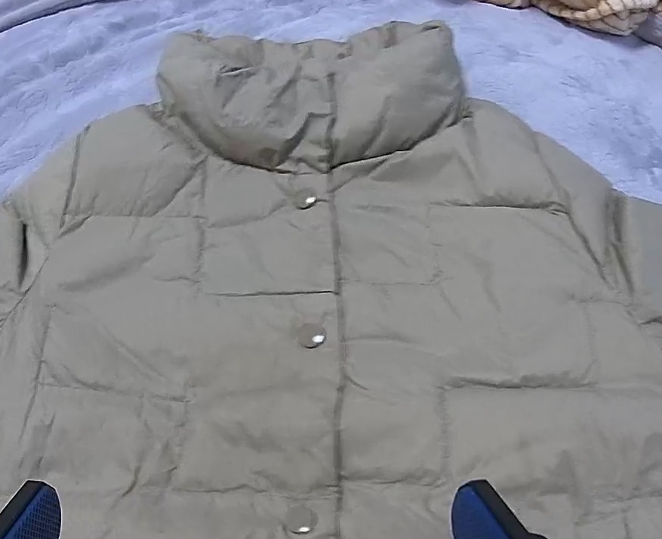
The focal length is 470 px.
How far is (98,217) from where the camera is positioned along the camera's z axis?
300mm

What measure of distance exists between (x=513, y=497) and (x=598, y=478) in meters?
0.06

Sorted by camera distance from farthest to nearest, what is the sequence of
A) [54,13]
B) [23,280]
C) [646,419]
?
[54,13] → [23,280] → [646,419]

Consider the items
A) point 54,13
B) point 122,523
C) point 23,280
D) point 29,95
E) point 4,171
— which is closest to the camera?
point 122,523

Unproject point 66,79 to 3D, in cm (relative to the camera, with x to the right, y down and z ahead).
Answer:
(-26.7, -21.8, 41.0)

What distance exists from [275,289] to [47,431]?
16.4cm

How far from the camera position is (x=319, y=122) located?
320mm

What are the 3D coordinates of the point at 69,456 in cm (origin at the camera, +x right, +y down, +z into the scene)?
(-14.8, 10.3, 21.7)

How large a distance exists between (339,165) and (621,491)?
0.28 metres

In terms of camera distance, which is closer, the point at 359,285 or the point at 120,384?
the point at 120,384

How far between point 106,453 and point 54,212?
7.27 inches

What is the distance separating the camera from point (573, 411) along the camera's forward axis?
0.751 ft

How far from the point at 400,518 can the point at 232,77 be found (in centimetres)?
29.8

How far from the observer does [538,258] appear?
0.928 ft

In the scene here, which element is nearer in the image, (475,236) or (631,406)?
(631,406)

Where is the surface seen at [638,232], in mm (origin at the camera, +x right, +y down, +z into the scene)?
(226, -38, 286)

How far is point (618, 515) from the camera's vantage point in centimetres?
20.1

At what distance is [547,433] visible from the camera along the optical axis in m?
0.22

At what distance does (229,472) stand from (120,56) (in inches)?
17.00

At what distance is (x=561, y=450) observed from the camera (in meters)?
0.22

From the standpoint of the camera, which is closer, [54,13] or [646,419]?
[646,419]

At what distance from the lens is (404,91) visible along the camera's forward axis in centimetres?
31.2

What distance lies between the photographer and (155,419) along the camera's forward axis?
0.765 ft
